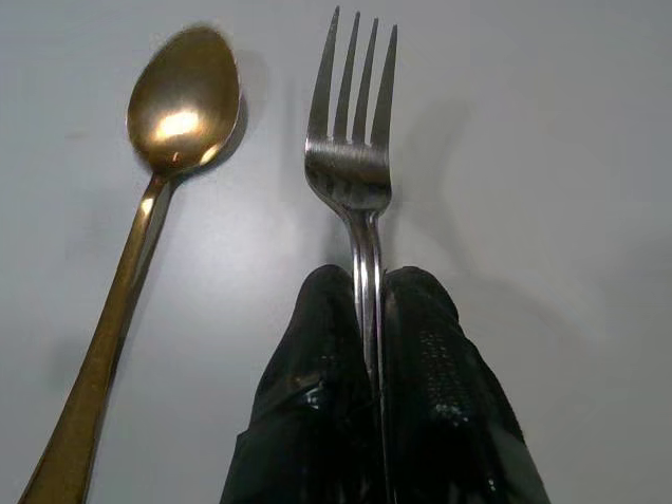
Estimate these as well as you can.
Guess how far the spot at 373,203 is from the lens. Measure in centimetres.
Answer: 10.9 centimetres.
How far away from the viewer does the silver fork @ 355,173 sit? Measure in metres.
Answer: It's roughly 0.113 metres from the lens.
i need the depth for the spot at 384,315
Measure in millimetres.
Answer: Depth: 85 millimetres.
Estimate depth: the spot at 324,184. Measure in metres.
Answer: I'd estimate 0.110 metres.
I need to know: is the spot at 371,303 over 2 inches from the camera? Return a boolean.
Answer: True
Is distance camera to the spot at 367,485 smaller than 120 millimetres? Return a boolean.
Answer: True
